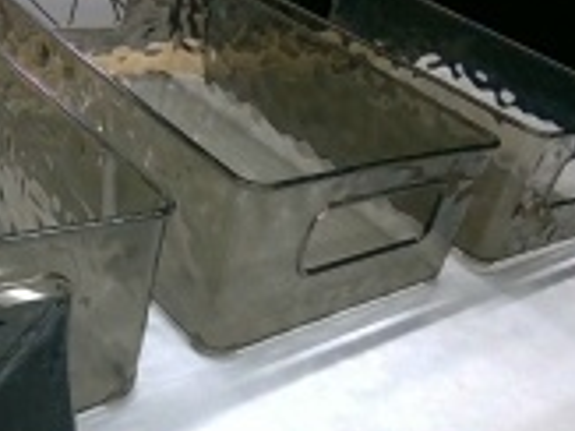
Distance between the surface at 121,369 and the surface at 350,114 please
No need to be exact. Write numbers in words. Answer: Twenty-three centimetres.
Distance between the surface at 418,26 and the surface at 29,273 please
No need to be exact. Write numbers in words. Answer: Forty-five centimetres.
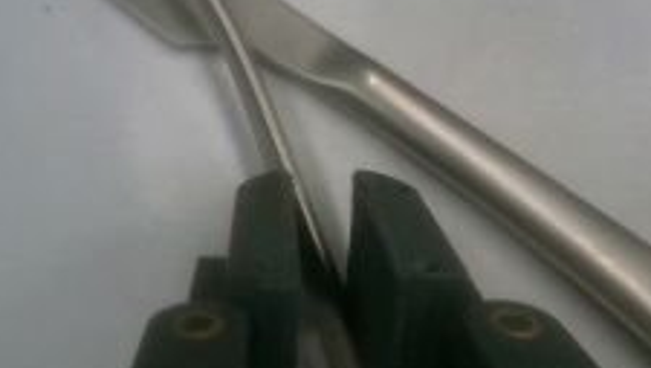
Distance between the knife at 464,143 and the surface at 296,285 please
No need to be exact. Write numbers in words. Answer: Six centimetres.
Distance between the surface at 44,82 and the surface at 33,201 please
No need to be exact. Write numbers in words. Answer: Two centimetres.
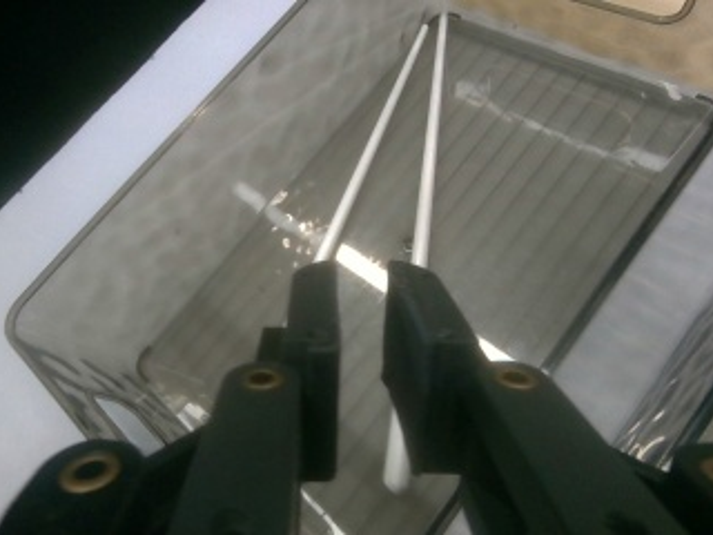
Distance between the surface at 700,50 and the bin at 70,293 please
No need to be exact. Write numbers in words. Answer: Twenty-seven centimetres.
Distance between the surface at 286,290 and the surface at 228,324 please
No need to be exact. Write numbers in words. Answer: Three centimetres.
